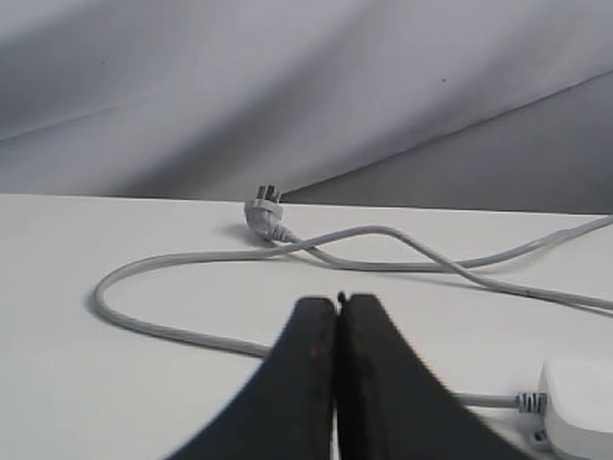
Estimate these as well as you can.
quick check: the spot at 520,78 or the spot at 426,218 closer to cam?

Closer: the spot at 426,218

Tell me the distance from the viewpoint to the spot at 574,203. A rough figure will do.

Around 100 centimeters.

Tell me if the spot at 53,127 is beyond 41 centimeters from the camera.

yes

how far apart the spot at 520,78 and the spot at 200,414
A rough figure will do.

Around 67 centimeters.

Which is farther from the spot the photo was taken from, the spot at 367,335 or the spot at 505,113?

I'd go with the spot at 505,113.

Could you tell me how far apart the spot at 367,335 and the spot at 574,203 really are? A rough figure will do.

approx 97 centimeters

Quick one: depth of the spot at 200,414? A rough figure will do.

I'd estimate 44 centimeters.

